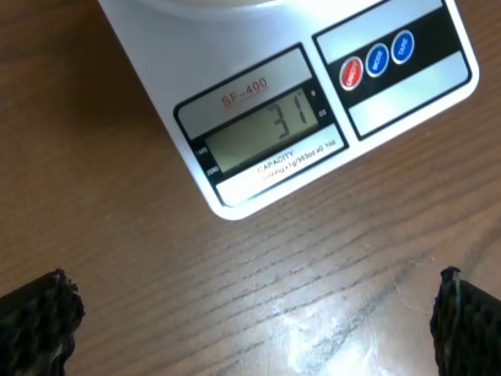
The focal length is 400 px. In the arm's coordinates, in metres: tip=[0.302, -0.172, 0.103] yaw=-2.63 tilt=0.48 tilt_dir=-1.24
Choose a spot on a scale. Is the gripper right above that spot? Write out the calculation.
Scale: at (287, 81)
Going straight down, the gripper lands at: (236, 228)
Offset right in the picture ≈ 0.022 m
Offset up in the picture ≈ 0.072 m
Picture right, in the arm's axes = (cos(yaw), sin(yaw)) = (cos(-2.63), sin(-2.63)) = (-0.872, -0.490)
Picture up, in the arm's axes = (-sin(yaw), cos(yaw)) = (0.490, -0.872)
Move = offset right · picture right + offset up · picture up = 0.022 · (-0.872, -0.490) + 0.072 · (0.490, -0.872) = (0.016, -0.074) m
Goal = tip + move = (0.302, -0.172) + (0.016, -0.074) = (0.318, -0.246) m
Length of the move = √(0.016² + (-0.074)²) = 0.076 m
Lined up (within 0.02 m)? 0.076 ≥ 0.02, so no
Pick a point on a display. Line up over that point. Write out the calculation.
Display: at (274, 127)
Going straight down, the gripper lands at: (236, 228)
Offset right in the picture ≈ 0.016 m
Offset up in the picture ≈ 0.052 m
Picture right, in the arm's axes = (cos(yaw), sin(yaw)) = (cos(-2.63), sin(-2.63)) = (-0.872, -0.490)
Picture up, in the arm's axes = (-sin(yaw), cos(yaw)) = (0.490, -0.872)
Move = offset right · picture right + offset up · picture up = 0.016 · (-0.872, -0.490) + 0.052 · (0.490, -0.872) = (0.012, -0.053) m
Goal = tip + move = (0.302, -0.172) + (0.012, -0.053) = (0.314, -0.225) m
Length of the move = √(0.012² + (-0.053)²) = 0.054 m
Lined up to begin with (within 0.02 m)? 0.054 ≥ 0.02, so no
